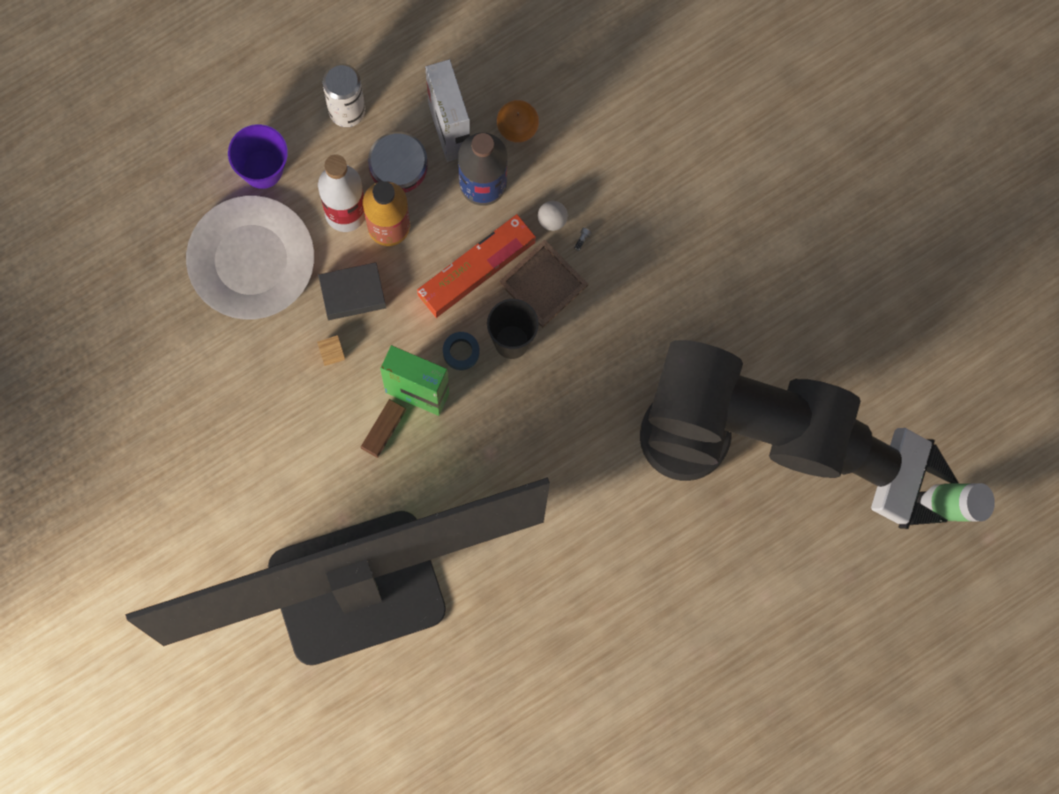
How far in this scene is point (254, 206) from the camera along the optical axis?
3426 millimetres

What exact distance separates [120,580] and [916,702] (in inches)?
44.16

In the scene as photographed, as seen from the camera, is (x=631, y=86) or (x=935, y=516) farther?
(x=631, y=86)

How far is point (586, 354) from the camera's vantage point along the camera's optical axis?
3405 mm

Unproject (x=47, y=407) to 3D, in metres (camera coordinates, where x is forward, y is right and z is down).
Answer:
(3.377, -0.683, 0.014)

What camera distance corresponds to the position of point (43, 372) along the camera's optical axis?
338.7 cm

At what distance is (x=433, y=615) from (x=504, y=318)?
0.43 m

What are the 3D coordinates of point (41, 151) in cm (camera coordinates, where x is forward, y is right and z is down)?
(345.2, -70.5, -35.6)

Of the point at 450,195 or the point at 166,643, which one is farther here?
the point at 450,195

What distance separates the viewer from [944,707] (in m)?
3.31

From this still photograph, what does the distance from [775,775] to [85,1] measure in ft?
4.91

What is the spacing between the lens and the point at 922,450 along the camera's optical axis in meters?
3.25

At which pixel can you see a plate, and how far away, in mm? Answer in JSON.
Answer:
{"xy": [250, 258], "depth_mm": 3421}

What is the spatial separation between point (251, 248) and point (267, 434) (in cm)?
27.2

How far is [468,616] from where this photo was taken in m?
3.33

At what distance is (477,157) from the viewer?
328.8 centimetres

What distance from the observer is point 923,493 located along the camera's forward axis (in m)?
3.32
